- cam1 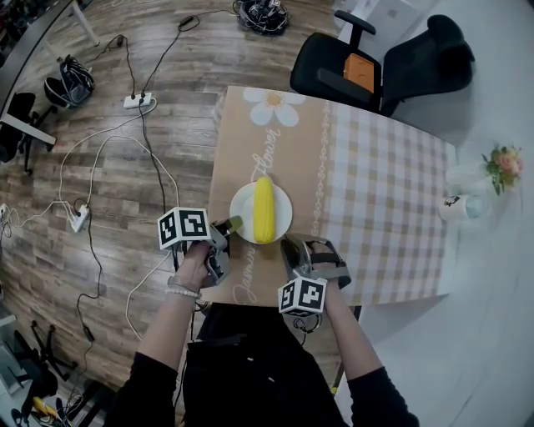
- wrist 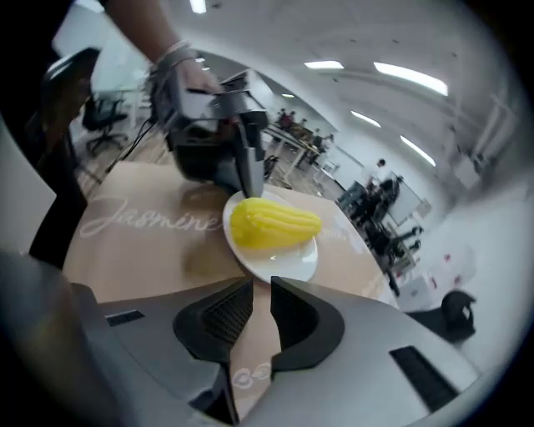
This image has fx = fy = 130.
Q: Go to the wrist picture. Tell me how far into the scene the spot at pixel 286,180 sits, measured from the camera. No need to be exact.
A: 2.3 metres
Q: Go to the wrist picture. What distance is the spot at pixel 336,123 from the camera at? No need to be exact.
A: 3.8 metres
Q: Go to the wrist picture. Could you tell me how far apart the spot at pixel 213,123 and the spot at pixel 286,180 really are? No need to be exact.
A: 2.3 metres
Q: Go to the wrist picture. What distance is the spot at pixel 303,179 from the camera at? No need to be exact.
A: 2.8 metres
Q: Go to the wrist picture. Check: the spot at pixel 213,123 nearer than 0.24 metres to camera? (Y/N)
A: Y
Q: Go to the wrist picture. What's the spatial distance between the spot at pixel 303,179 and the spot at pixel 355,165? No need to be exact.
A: 2.4 metres
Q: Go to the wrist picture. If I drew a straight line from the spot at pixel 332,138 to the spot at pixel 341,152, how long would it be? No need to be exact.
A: 0.7 metres
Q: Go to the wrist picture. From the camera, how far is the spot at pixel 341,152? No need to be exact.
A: 3.9 metres
